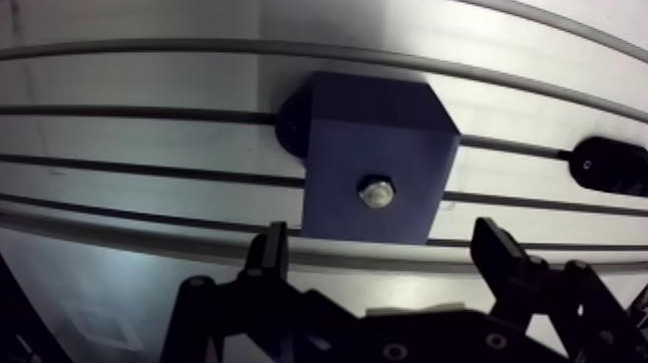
Quick one: depth of the blue block near (377,168)? I need it in millimetres. Digits only. -> 191
How far off is the black fixture near (613,165) from whoever took this picture? I need it in millimetres. Digits only. -> 249
Compute the depth of the point at (607,36) in camera coordinates. I need it in millimetres. Digits only. -> 213
What depth would a depth sensor at the camera report for the point at (80,345)? I need it in millimetres. Digits only. -> 434
Does the camera see the point at (213,257) at a greater distance than the point at (383,50)? Reply YES or NO. -> YES
Camera-to-point at (211,258) range? I need it in millimetres. Digits only. -> 317
Need depth of the point at (609,57) from the camera. I need it in millimetres. Digits only. -> 215
Is distance camera to the point at (41,136) smaller than 120 millimeters? Reply YES or NO. -> NO
